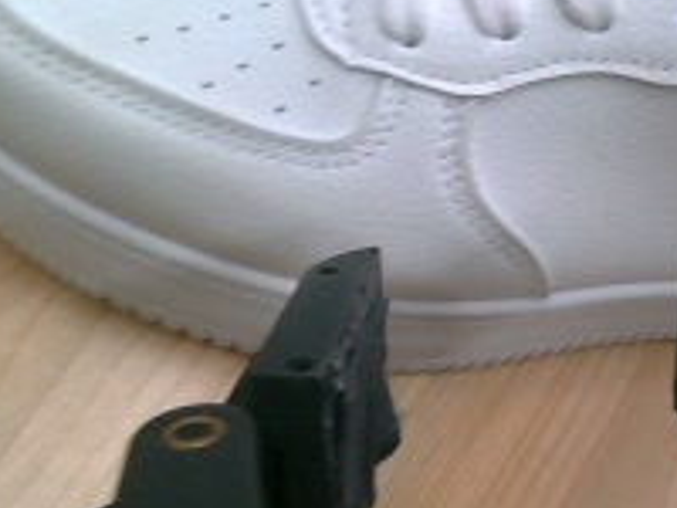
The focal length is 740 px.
point 11,303 distance from lens (centimeters) = 16.5
point 231,8 depth (from camera) (centimeters) = 13.4
camera-to-point 191,323 distance (centimeters) = 15.8
